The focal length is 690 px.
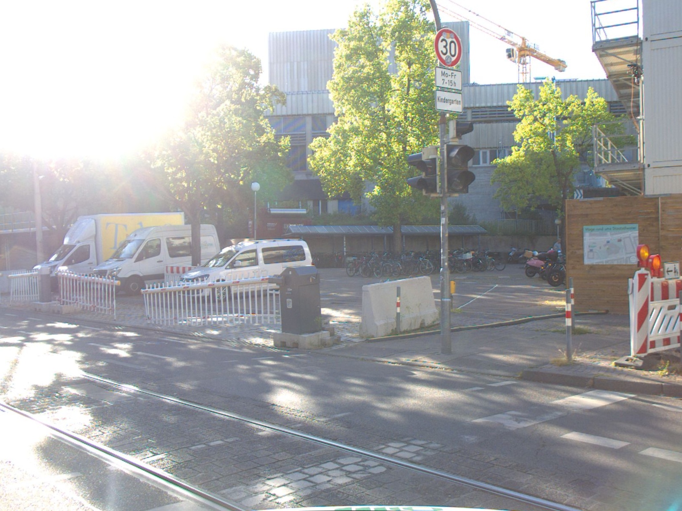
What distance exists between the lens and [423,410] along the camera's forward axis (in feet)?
22.8

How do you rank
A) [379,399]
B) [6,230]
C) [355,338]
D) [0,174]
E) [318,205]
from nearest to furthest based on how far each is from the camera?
[379,399]
[355,338]
[0,174]
[6,230]
[318,205]

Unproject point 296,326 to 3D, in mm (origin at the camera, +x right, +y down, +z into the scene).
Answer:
(-843, 1278, 12922)

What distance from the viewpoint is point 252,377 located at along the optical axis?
363 inches

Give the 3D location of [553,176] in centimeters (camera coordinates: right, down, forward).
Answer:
(1324, -467, 4261)

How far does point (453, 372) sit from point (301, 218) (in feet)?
137

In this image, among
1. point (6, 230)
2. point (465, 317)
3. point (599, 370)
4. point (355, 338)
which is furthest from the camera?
point (6, 230)

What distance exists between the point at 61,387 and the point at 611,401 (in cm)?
664

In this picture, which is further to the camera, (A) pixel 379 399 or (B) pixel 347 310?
(B) pixel 347 310

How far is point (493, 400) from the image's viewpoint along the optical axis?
743cm

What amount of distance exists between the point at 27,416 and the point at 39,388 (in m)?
1.65

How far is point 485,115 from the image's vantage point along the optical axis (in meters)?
62.6

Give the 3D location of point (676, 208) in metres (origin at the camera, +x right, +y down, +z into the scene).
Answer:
(7.08, -0.95, 14.40)

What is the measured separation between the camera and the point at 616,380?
26.9ft

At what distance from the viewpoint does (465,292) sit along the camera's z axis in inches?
868

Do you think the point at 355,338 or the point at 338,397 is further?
the point at 355,338

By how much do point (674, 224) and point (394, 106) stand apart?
28.0 m

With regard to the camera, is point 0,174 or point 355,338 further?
point 0,174

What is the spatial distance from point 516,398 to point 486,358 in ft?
9.55

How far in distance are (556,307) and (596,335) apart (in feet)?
15.1

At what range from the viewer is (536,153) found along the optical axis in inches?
1693

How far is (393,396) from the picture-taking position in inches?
307

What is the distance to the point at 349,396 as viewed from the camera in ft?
25.9
